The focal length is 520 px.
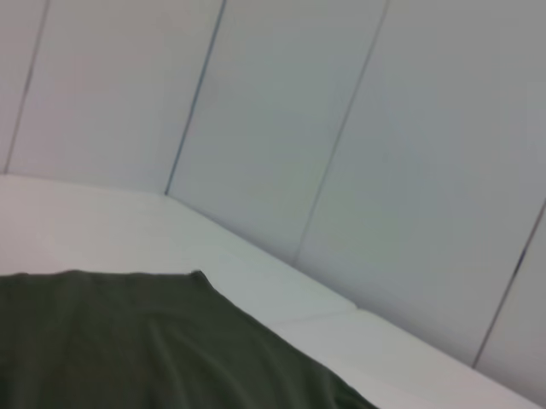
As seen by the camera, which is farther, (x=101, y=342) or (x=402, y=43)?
(x=402, y=43)

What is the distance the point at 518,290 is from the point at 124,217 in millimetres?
692

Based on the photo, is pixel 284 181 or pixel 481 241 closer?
pixel 481 241

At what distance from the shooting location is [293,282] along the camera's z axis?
96.0 cm

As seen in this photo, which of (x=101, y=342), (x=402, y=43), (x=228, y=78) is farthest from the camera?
(x=228, y=78)

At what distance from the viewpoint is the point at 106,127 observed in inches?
42.96

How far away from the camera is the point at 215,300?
72.7 centimetres

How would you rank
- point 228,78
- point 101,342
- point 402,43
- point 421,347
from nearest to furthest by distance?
1. point 101,342
2. point 421,347
3. point 402,43
4. point 228,78

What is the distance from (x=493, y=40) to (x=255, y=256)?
578mm

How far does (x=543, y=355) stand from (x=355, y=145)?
48.6 centimetres

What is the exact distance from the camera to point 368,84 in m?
1.02

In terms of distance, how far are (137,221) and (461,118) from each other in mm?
616

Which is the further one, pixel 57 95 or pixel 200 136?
pixel 200 136

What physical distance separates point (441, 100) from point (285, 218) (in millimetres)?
387

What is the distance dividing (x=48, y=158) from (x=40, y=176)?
1.56 inches

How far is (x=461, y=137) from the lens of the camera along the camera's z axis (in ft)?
3.00

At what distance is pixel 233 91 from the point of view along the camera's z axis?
1.19m

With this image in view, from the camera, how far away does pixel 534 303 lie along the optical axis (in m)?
0.83

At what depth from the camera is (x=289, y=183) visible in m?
1.10

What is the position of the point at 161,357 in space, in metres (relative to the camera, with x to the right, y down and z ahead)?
(-0.106, 0.151, 0.526)

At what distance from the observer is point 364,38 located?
1.02m

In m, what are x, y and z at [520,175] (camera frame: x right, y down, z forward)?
(0.414, -0.052, 0.858)

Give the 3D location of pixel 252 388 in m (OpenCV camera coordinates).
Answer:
(-0.015, 0.186, 0.535)
